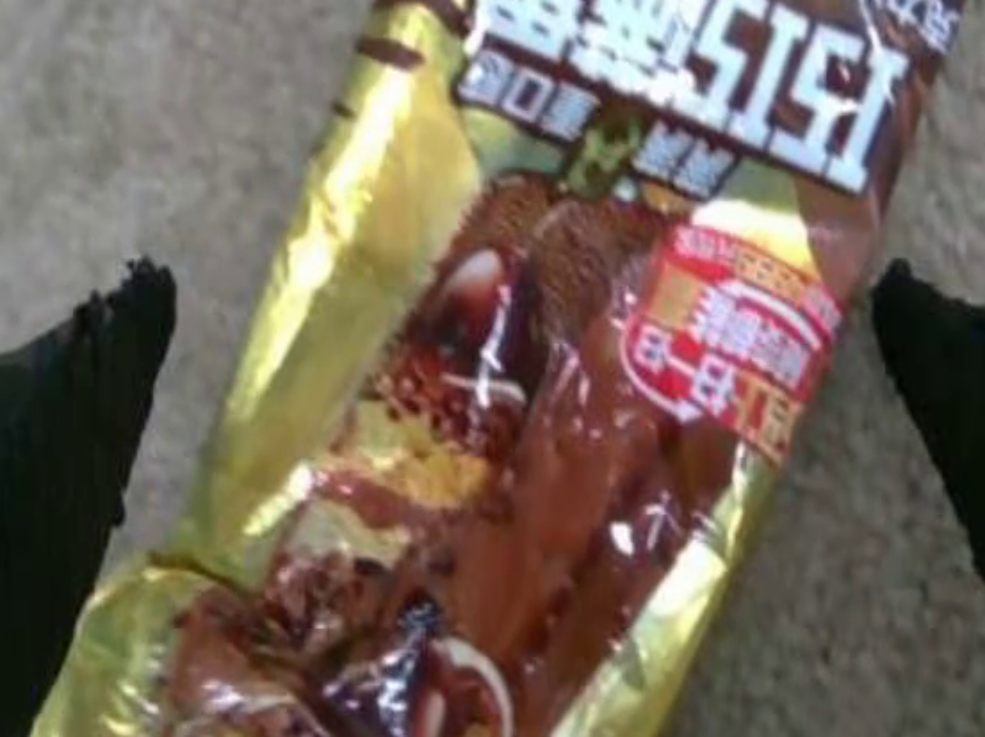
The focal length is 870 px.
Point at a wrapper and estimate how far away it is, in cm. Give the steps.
Location: (663, 27)
Edges: (269, 280), (759, 510)
Span in the image = √((759 - 269)² + (510 - 280)²) = 541 px
Actual span ≈ 6.9 cm
Depth = focal length · actual span / span in the image = 870 · 6.9 / 541 = 11.1 cm
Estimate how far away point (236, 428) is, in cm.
11.8
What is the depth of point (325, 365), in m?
0.12
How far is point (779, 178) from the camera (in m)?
0.12
